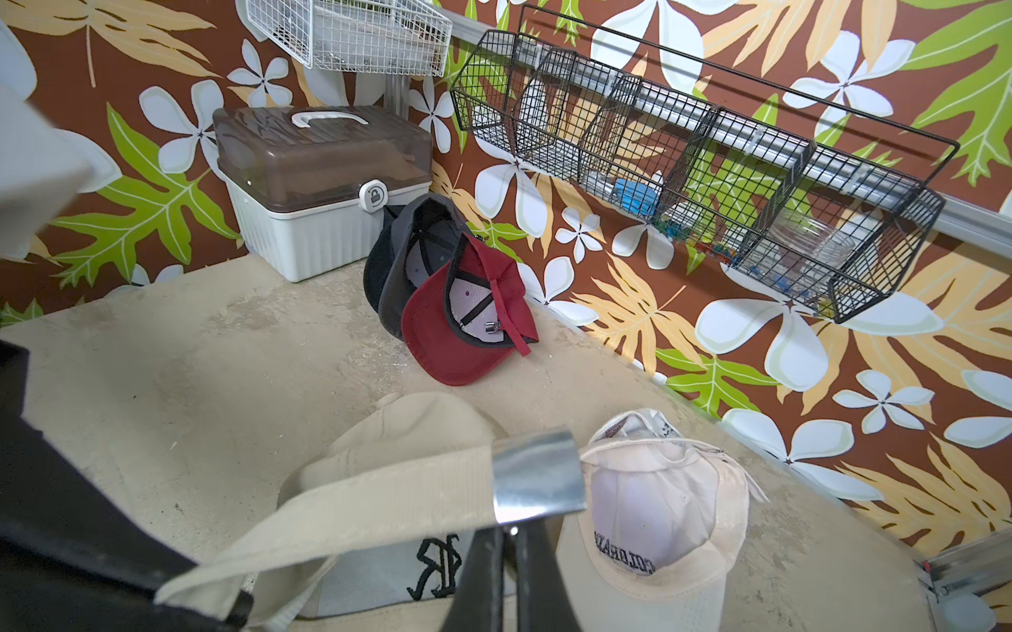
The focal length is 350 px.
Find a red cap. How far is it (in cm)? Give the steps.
Pixel: (465, 323)
Opposite edges: (429, 373), (517, 267)
Size in the image = √((517 − 429)² + (373 − 267)²) = 138 px
True size ≈ 23.8 cm
Distance = focal length × true size ÷ size in the image = 350 × 23.8 ÷ 138 = 60.4 cm
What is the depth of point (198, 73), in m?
0.514
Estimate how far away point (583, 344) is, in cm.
68.8
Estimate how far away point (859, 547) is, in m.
0.506
